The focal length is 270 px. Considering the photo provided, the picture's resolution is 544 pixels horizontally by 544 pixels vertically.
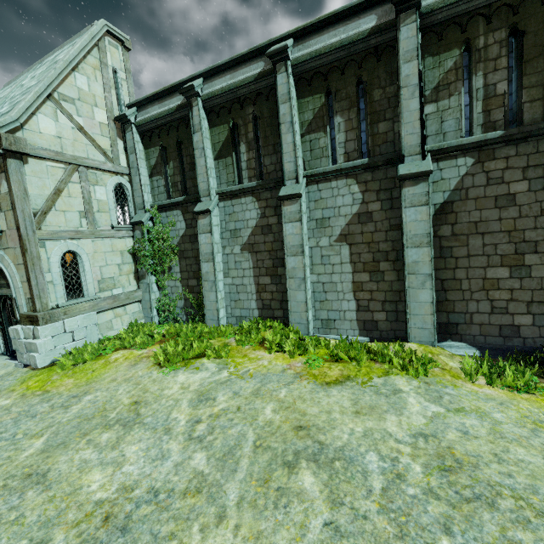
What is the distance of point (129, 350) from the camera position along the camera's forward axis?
370 inches

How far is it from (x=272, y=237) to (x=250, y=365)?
4.83 meters

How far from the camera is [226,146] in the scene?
34.9ft

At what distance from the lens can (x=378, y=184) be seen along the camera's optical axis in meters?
8.51

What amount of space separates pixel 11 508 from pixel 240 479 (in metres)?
3.50

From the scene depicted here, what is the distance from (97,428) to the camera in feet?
19.0

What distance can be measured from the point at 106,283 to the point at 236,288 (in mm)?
5536

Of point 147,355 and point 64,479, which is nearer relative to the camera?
point 64,479

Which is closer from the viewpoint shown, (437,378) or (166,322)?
(437,378)

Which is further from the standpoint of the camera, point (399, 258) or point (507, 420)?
point (399, 258)

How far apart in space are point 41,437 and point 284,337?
6.09m

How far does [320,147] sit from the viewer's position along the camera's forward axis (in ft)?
30.1

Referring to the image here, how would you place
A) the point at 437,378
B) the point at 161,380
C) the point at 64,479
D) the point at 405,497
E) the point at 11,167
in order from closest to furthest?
the point at 405,497
the point at 64,479
the point at 437,378
the point at 161,380
the point at 11,167

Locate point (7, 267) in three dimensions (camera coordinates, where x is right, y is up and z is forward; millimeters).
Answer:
(-9377, 166, 9633)

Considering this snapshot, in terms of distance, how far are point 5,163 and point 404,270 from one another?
12.7 metres

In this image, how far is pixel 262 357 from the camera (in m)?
7.65

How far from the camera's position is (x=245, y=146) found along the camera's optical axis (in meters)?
10.3

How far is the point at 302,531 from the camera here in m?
3.04

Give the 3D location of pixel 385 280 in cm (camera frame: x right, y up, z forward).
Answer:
(358, -25, 858)

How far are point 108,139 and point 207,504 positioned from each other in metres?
13.5

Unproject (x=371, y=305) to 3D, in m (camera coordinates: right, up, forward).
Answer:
(3.23, -1.08, 8.79)

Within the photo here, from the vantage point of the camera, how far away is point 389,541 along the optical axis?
2846 millimetres

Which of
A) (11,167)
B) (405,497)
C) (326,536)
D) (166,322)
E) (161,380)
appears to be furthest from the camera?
(166,322)
